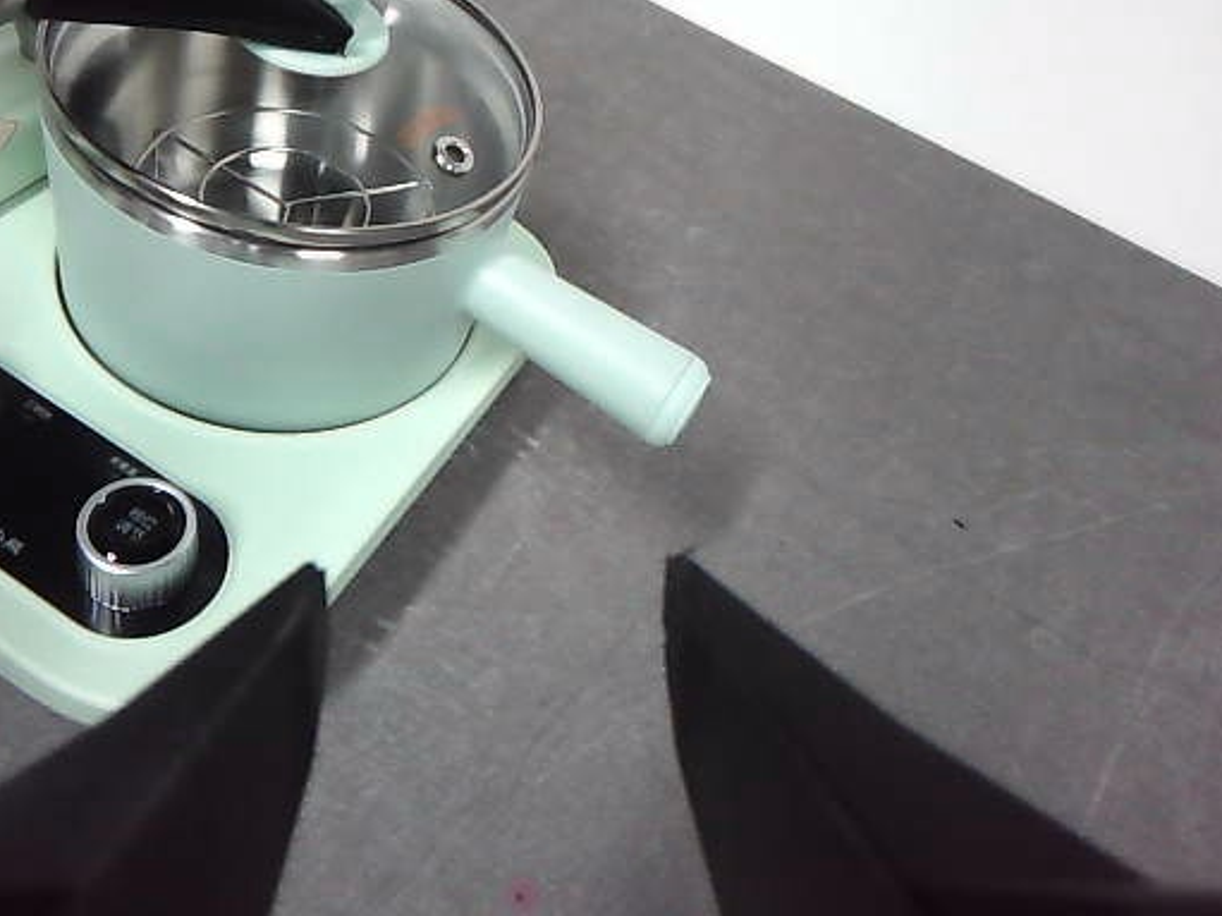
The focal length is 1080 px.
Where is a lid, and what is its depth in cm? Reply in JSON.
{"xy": [264, 144], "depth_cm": 40.1}
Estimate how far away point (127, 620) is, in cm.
30.6
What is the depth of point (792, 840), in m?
0.083
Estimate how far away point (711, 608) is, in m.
0.106
